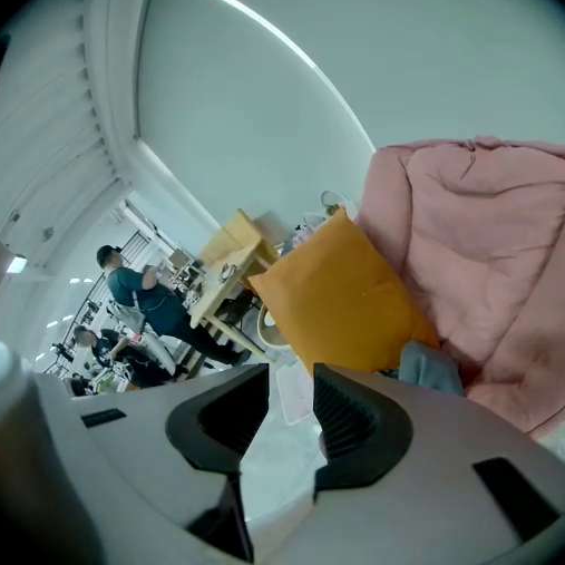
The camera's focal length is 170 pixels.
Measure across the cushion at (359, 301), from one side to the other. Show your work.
Physical size ≈ 34.1 cm
Opposite edges: (293, 350), (396, 274)
Size in pixels = sqrt((396 - 293)^2 + (350 - 274)^2) = 128 px
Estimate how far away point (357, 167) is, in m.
0.758
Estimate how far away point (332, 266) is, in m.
0.419
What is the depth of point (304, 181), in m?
0.966
